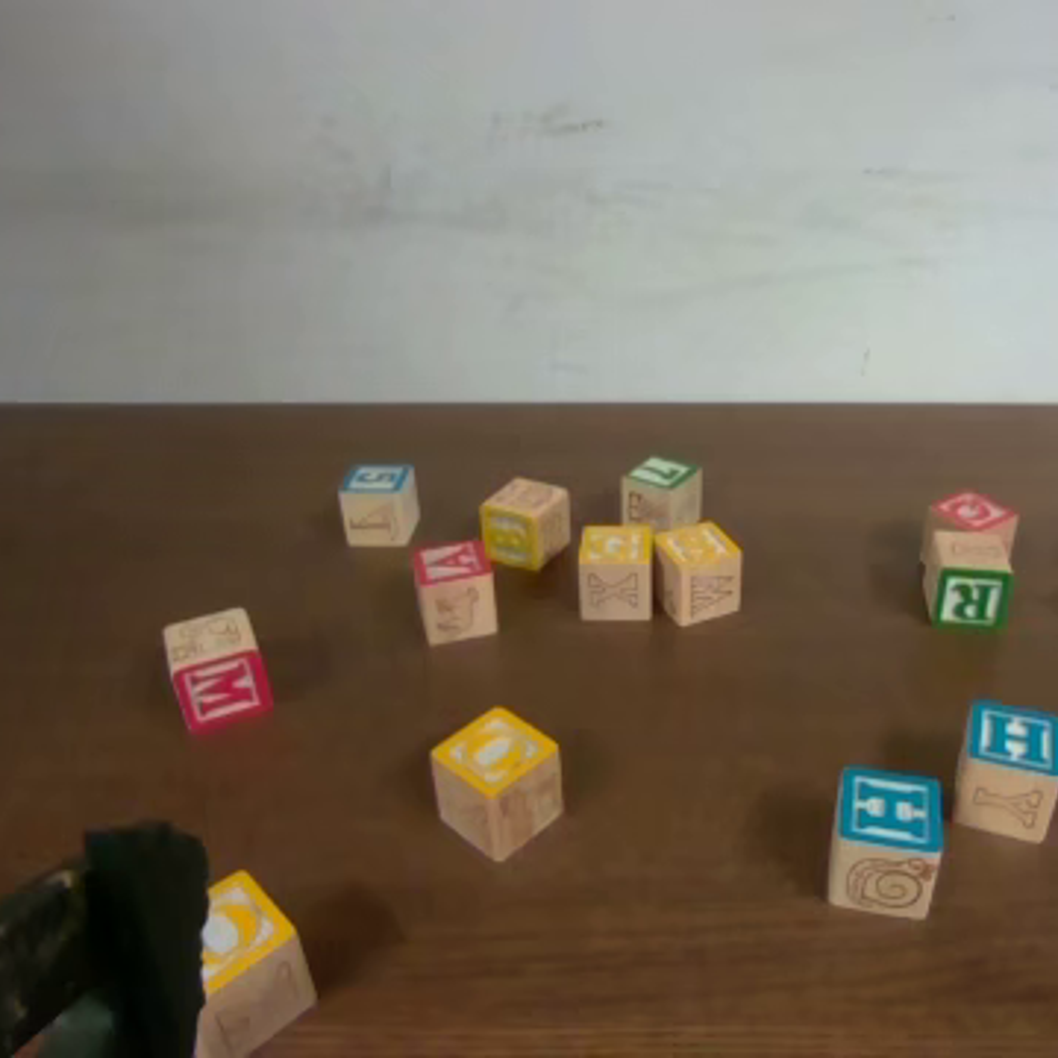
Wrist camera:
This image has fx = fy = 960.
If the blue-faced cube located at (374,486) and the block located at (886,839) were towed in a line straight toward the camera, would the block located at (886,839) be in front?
yes

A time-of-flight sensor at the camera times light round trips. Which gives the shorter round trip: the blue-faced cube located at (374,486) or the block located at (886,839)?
the block

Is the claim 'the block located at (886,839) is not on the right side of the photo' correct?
no

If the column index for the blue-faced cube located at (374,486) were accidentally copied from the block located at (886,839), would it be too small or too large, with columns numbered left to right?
too large

